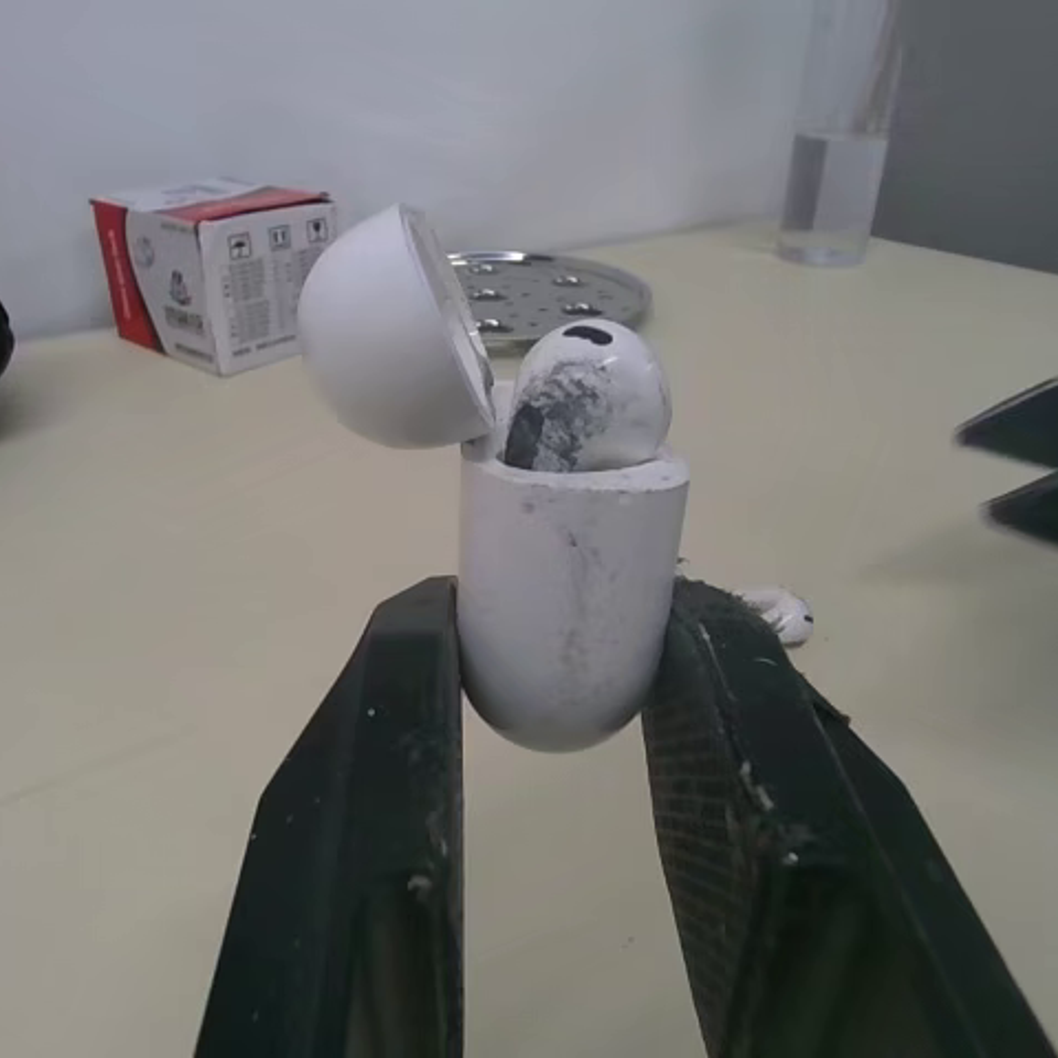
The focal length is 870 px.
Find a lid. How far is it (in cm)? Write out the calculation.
Pixel: (393, 351)
Endpoints: (348, 230), (430, 447)
Apparent span = √((430 − 348)² + (447 − 230)²) = 232 px
Actual span ≈ 2.0 cm
Depth = focal length × actual span / apparent span = 870 × 2.0 / 232 = 7.5 cm
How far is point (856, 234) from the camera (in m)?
0.72
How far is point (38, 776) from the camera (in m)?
0.23
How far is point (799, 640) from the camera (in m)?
0.27
